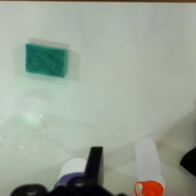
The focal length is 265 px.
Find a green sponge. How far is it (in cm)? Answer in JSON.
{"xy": [46, 60], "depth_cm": 55.9}
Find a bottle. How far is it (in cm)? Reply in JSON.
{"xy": [147, 159], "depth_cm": 56.7}
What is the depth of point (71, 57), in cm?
57.5
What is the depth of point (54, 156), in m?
0.672
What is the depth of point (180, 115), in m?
0.640
